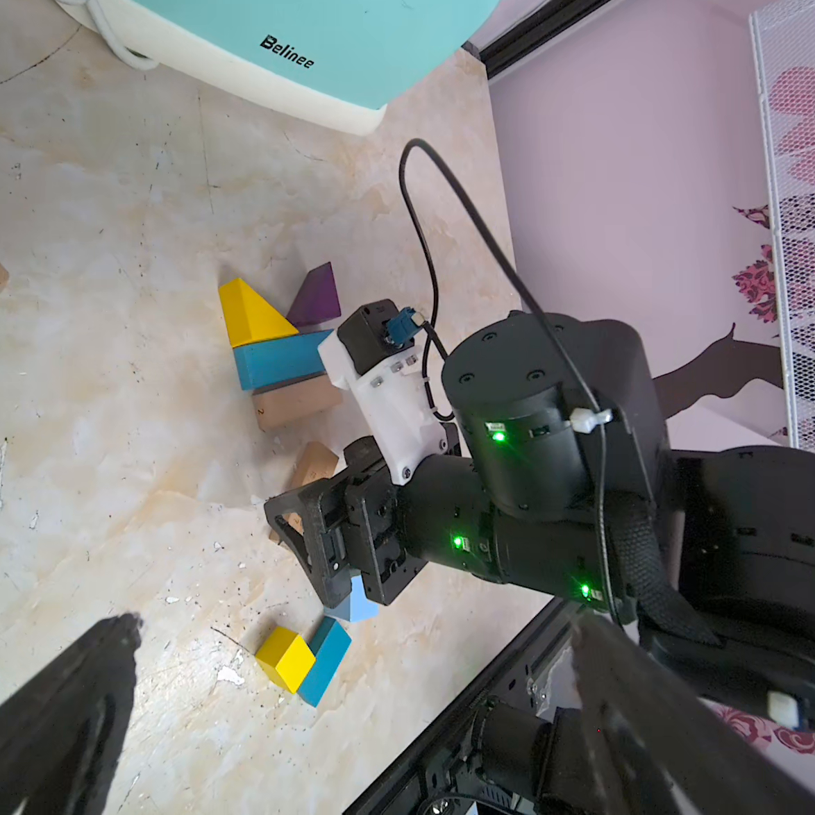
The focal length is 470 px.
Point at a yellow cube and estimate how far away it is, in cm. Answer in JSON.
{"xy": [282, 654], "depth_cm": 30.6}
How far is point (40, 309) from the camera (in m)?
0.253
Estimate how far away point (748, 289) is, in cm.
55.1
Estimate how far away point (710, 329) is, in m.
0.579
